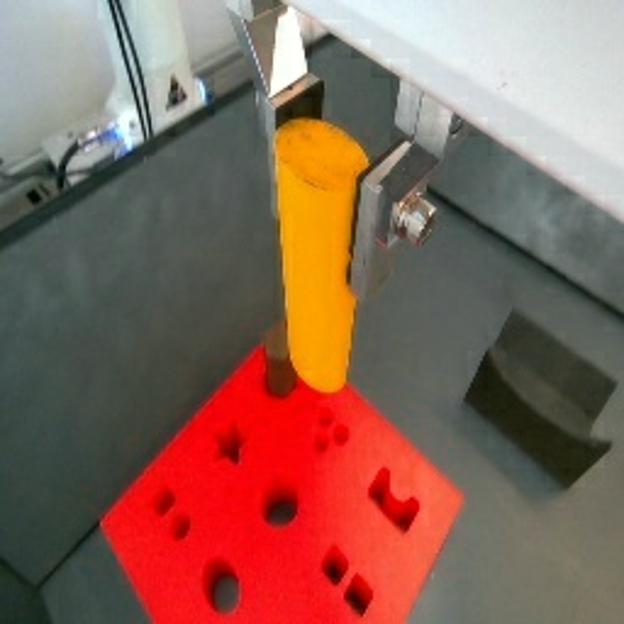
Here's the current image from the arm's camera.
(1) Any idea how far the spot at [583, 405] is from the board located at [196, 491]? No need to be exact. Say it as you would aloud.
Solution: forty-three centimetres
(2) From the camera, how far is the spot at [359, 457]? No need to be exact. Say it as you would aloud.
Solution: thirty-six centimetres
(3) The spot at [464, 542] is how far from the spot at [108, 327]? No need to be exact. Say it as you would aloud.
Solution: thirty-nine centimetres
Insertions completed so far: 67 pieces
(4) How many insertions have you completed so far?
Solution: I have completed 67 insertions so far.
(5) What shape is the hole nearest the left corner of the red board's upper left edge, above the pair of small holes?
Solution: A star.
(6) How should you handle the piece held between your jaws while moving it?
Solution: Grip it firmly and keep it upright.
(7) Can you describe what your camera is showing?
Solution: A gripper holds a yellow-orange cylinder above a red board with variously shaped holes, with a dark curved block to the right and part of a white machine in the background.
